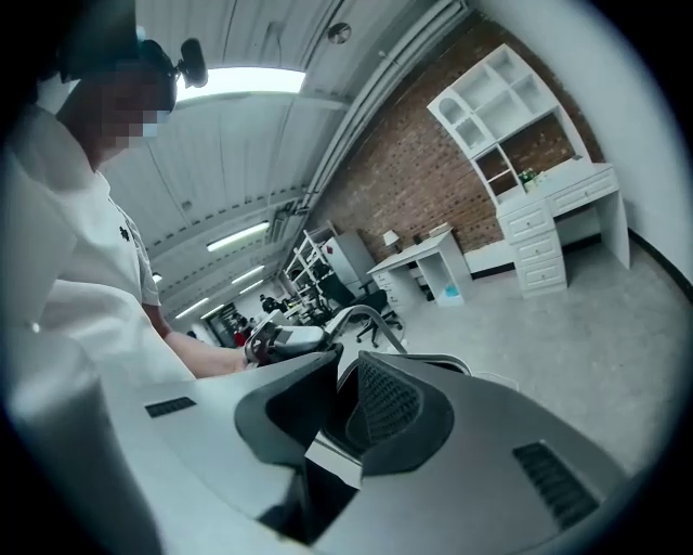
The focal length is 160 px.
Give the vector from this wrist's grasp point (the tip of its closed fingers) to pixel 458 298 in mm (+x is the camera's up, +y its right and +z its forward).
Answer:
(-198, 1216, 1463)

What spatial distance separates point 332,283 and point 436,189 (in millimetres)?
1782

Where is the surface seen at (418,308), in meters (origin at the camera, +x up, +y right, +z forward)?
(-0.443, 0.966, 2.084)

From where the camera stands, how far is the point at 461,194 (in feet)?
4.946

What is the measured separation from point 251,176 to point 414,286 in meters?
2.917

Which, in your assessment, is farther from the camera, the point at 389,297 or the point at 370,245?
the point at 370,245

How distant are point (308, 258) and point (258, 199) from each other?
161.4 centimetres

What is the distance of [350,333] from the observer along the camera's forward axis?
8.626 ft

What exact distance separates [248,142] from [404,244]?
2490 mm

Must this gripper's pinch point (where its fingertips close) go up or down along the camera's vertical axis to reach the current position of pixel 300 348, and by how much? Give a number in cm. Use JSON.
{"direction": "down", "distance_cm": 3.2}

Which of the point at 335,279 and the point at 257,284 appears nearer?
the point at 335,279

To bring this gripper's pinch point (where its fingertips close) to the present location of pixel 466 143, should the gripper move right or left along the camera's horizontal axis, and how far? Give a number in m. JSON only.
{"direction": "right", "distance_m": 1.049}

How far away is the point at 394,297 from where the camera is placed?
7.682 feet

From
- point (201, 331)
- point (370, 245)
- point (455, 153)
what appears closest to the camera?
point (455, 153)

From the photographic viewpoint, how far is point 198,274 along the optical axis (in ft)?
10.582

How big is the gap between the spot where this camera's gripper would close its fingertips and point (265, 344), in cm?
15.6

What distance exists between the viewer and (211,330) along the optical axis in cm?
363.1

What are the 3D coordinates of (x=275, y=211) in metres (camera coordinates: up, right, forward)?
(1.404, -1.568, 3.343)

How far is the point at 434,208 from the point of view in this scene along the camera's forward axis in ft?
5.964

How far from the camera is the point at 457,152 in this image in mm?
1298

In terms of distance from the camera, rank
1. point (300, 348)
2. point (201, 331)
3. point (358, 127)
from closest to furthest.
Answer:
point (300, 348) < point (358, 127) < point (201, 331)

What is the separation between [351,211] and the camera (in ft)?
9.314

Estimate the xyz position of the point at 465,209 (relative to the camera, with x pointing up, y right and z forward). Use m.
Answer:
(0.748, 1.349, 1.563)

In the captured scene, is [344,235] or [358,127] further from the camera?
[344,235]

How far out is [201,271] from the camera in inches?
129.21

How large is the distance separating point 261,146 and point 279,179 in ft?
2.799

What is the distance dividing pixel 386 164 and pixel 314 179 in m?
1.186
